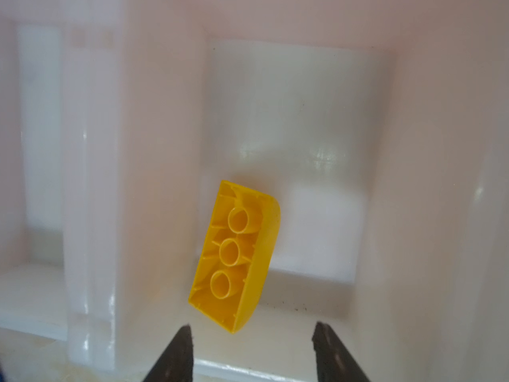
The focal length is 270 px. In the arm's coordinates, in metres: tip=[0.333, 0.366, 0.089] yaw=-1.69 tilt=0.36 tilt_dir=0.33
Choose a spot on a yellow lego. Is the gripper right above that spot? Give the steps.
Yellow lego: at (236, 255)
Spot straight below the gripper: (265, 271)
Error right in the picture ~ -0.015 m
Error up in the picture ~ 0.009 m
Picture right, in the arm's axes = (cos(yaw), sin(yaw)) = (cos(-1.69), sin(-1.69)) = (-0.119, -0.993)
Picture up, in the arm's axes = (-sin(yaw), cos(yaw)) = (0.993, -0.119)
Move = error right * picture right + error up * picture up = -0.015 * (-0.119, -0.993) + 0.009 * (0.993, -0.119) = (0.011, 0.014) m
Goal = tip + move = (0.333, 0.366) + (0.011, 0.014) = (0.344, 0.380) m
Length of the move = sqrt(0.011**2 + 0.014**2) = 0.018 m
Lined up (within 0.02 m)? 0.018 < 0.02, so yes
